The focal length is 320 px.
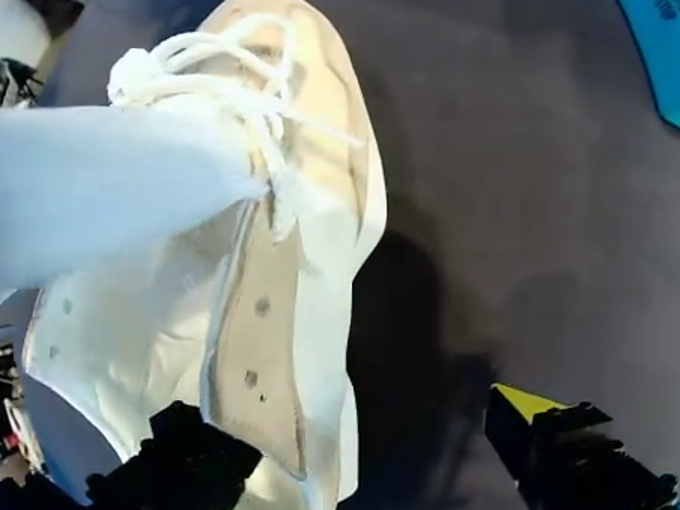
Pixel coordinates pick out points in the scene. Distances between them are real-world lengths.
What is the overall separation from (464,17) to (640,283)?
8.56 inches

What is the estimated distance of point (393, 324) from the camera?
0.16 m

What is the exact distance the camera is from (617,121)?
14.3cm

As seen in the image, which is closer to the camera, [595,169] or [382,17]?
[595,169]

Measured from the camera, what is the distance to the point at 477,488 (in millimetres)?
147

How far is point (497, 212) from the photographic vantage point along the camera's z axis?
0.501 ft

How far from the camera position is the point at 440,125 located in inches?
6.23

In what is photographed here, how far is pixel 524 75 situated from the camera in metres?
0.15

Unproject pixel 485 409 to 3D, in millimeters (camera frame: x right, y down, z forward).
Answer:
(80, 88, 150)

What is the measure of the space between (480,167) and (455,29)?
103mm

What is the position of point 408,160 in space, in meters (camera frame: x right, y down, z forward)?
(0.035, -0.051, 0.160)

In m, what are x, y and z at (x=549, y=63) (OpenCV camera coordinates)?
(0.135, -0.135, 0.151)

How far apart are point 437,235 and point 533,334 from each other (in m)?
0.08

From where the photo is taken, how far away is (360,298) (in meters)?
0.16

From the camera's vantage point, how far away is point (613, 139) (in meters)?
0.14

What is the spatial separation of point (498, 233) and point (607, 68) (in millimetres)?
177

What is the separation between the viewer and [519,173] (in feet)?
0.50

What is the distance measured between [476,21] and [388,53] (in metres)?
0.07

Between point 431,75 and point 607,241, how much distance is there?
0.15m
